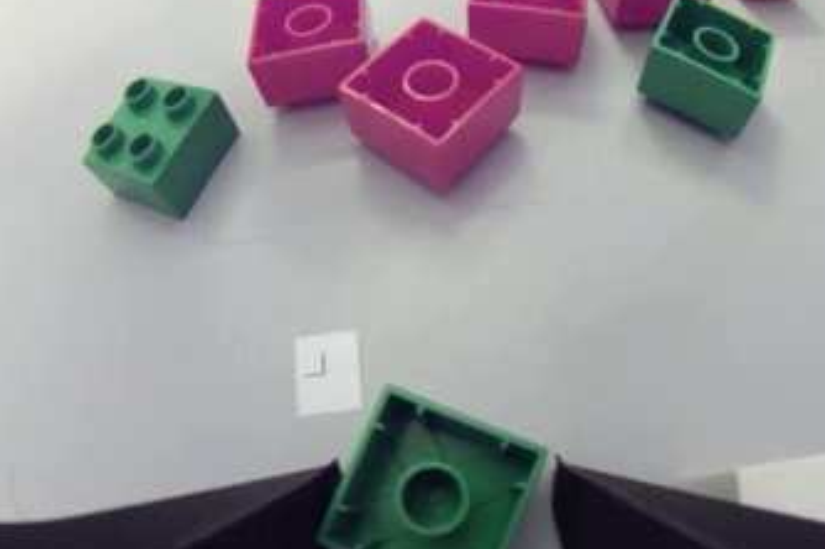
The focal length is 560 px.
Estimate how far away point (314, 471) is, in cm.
9.5
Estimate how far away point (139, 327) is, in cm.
13.1
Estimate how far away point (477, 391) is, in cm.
12.2
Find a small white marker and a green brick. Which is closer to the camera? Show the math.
Small white marker: pixel (327, 369), depth ≈ 12.5 cm
Green brick: pixel (433, 503), depth ≈ 9.6 cm
Compare the depths: 9.6 < 12.5
Answer: green brick
